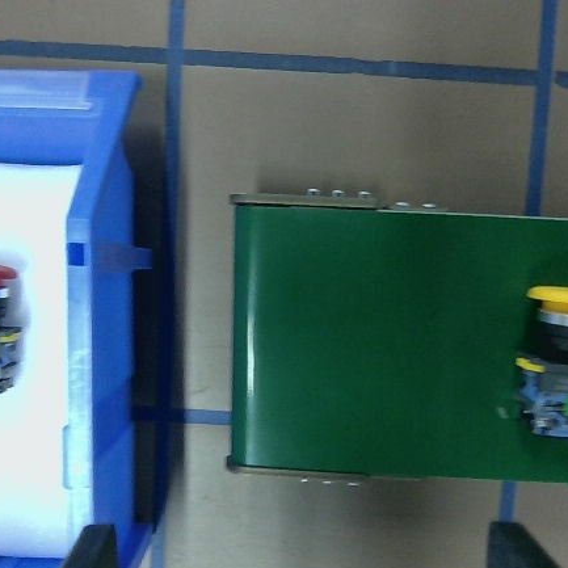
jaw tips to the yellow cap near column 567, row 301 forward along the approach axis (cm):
17.9
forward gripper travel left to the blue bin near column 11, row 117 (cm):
19.6
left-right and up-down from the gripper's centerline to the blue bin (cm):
left: 15.3, up: 14.8
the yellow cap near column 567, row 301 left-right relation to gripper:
right
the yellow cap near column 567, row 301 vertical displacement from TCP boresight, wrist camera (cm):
up: 4.7
